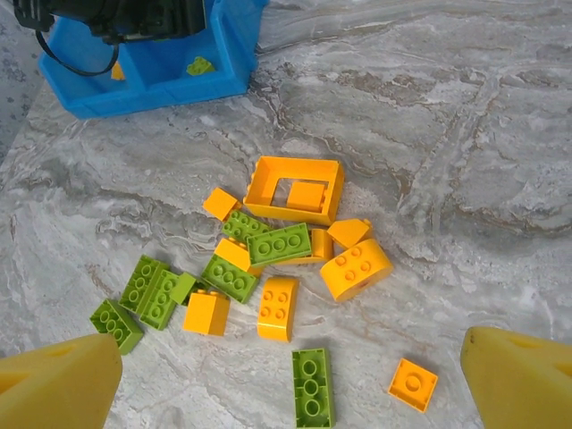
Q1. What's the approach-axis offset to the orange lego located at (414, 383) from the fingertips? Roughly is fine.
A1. 5 inches

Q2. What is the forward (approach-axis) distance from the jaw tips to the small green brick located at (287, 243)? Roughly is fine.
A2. 9 inches

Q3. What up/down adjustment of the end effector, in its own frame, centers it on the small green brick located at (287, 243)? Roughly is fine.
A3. down: 4 inches

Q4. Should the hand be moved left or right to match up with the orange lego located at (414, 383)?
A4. right

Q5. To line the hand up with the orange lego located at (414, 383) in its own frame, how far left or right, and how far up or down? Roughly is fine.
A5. right: 4 inches and down: 7 inches

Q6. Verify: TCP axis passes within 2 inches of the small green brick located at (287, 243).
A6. no

